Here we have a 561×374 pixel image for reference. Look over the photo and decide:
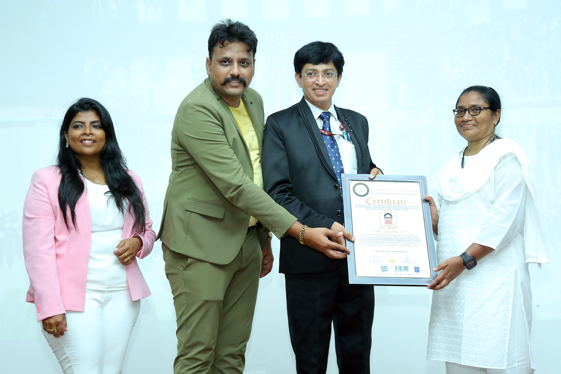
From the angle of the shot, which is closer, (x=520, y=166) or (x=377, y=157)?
(x=520, y=166)

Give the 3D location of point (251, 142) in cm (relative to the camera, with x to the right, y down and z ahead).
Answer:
(-14, -21, 216)

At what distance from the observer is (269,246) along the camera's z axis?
7.91ft

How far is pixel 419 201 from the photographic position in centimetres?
205

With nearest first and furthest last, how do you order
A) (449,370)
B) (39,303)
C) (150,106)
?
(39,303) < (449,370) < (150,106)

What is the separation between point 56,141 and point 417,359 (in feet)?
10.5

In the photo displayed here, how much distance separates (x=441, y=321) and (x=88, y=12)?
126 inches

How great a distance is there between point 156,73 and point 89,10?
2.22 feet

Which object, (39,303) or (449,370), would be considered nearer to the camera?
(39,303)

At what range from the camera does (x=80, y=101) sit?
205 centimetres

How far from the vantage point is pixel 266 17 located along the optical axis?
3.44 metres

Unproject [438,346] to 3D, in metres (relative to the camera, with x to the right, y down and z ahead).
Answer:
(0.74, 0.75, 2.09)

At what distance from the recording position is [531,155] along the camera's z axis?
3455 millimetres

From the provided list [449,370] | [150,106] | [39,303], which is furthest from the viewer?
[150,106]

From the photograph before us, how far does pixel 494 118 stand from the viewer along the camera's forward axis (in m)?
2.10

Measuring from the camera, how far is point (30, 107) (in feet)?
11.1

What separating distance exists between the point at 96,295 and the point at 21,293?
1.90 m

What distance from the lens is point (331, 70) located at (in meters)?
2.09

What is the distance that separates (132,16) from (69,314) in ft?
7.88

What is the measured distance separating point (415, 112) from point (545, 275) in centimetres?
160

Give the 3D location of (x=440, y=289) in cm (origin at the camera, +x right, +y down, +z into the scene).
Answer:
(73, 47, 204)

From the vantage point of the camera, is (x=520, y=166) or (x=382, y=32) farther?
(x=382, y=32)

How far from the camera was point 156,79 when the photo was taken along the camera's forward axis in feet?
11.1
